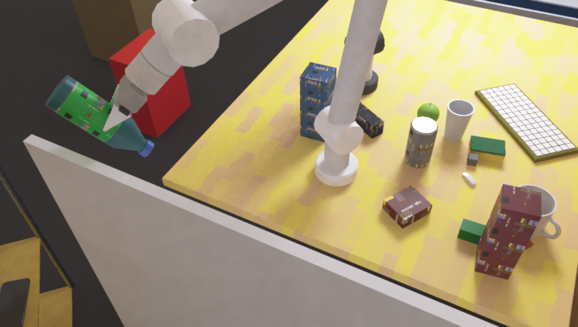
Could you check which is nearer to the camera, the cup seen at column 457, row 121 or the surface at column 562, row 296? the surface at column 562, row 296
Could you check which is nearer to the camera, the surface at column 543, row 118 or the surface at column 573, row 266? the surface at column 573, row 266
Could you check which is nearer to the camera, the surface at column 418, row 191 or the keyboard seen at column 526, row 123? the surface at column 418, row 191
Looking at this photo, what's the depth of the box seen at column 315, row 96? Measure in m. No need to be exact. 1.3 meters
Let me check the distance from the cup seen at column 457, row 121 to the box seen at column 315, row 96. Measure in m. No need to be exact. 0.4 meters
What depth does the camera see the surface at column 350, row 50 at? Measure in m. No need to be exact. 1.0 meters
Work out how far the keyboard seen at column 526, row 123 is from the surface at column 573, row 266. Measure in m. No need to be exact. 0.4 meters
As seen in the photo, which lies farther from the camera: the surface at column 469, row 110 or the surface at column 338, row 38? the surface at column 338, row 38
